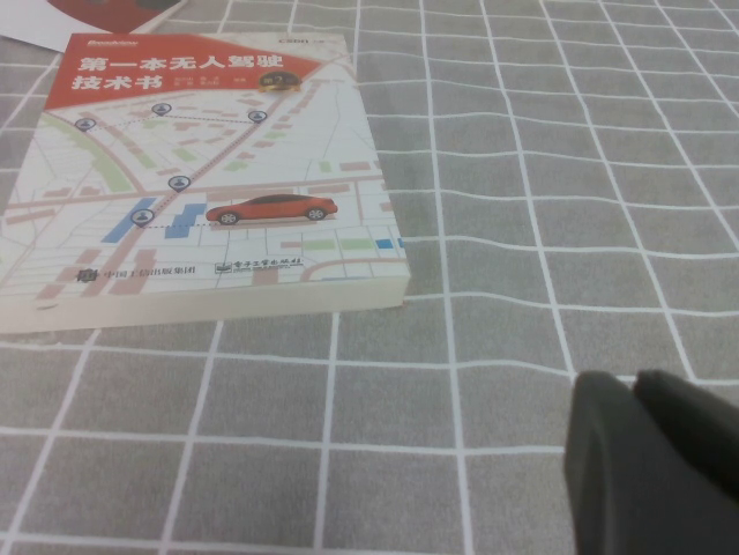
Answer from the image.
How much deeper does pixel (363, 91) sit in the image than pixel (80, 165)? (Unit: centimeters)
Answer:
around 9.3 cm
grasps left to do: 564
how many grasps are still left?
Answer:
there are 564 grasps left to do.
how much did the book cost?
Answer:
can't tell from the photo
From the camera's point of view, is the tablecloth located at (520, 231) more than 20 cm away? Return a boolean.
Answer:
true
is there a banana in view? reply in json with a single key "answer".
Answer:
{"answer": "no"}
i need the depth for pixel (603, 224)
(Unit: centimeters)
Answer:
around 33.5 cm
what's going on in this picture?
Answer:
a book with a red car and a map on its cover is lying on a grey cloth with a white grid pattern, with a dark gripper part poking in at the lower right.
